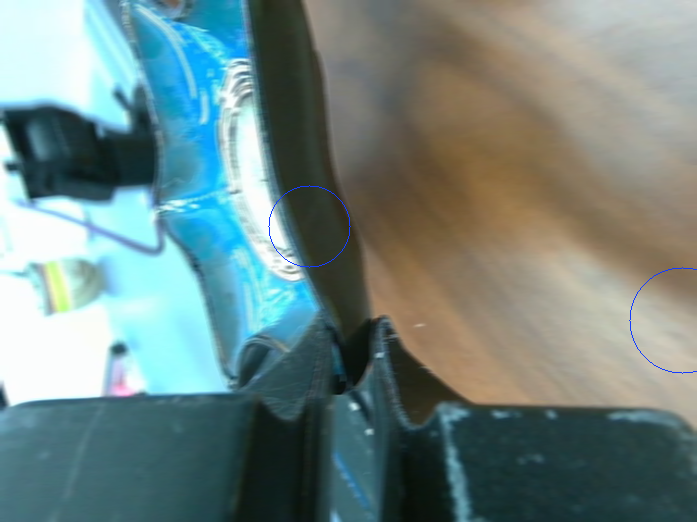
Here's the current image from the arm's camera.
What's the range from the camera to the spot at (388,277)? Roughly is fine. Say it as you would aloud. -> thirty centimetres
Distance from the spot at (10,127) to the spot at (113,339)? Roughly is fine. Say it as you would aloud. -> fifty-nine centimetres
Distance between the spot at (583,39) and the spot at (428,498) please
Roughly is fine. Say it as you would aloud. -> twenty-one centimetres
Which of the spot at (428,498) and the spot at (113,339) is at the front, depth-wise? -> the spot at (428,498)
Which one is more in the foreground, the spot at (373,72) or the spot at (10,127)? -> the spot at (373,72)
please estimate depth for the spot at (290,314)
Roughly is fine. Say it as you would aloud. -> eighteen centimetres
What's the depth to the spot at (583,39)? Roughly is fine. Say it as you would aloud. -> eighteen centimetres
